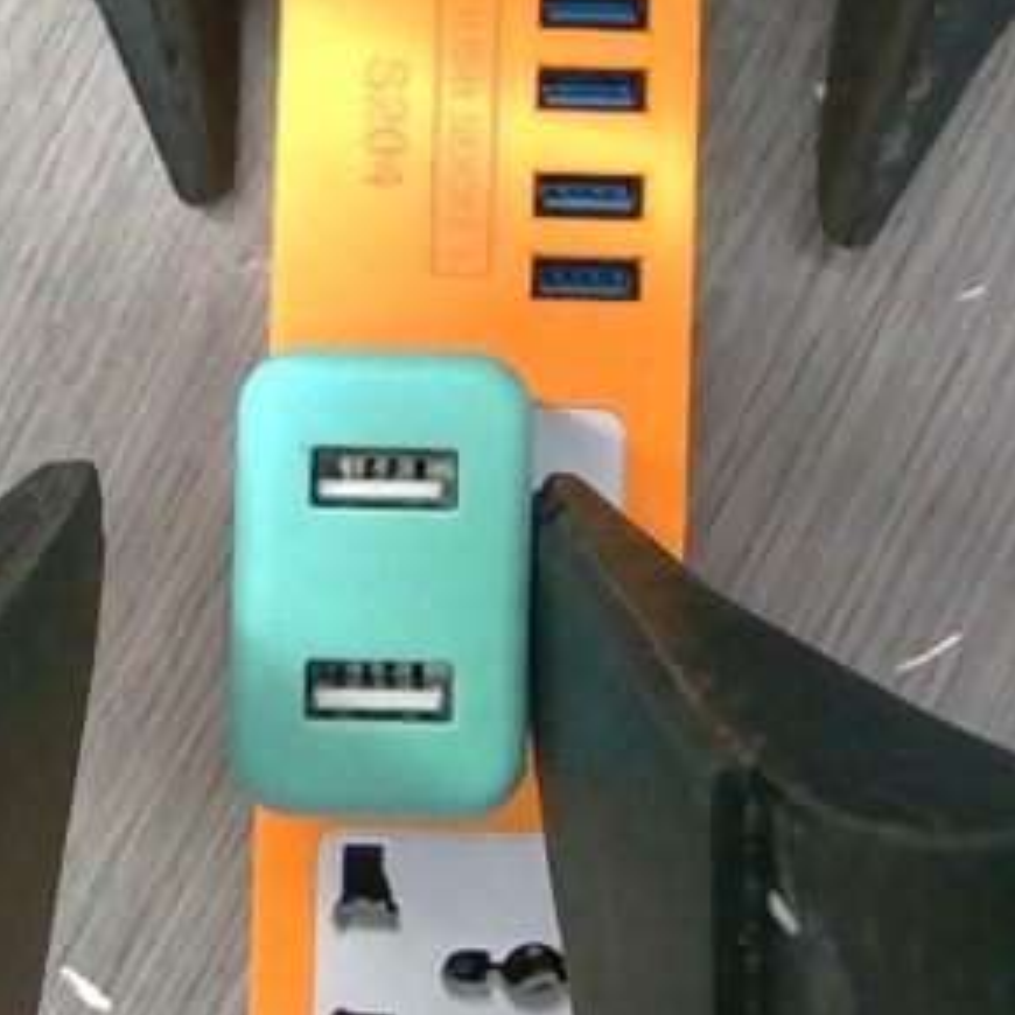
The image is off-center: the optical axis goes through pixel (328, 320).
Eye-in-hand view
Operator: x, y, z in metres of the teal plug relative to the camera (x right, y up, z backward)?
Robot: (0.005, -0.010, -0.128)
Operator: Find the orange power strip in the camera frame (x right, y up, z backward) and report its coordinates in metres.
Robot: (0.011, 0.021, -0.174)
